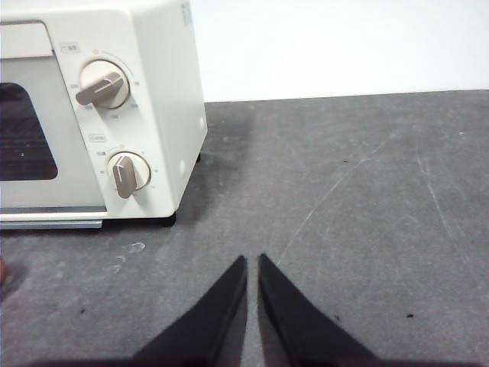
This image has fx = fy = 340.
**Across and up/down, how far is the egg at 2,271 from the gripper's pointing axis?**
left 20.9 centimetres, down 10.3 centimetres

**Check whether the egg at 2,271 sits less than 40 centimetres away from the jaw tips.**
yes

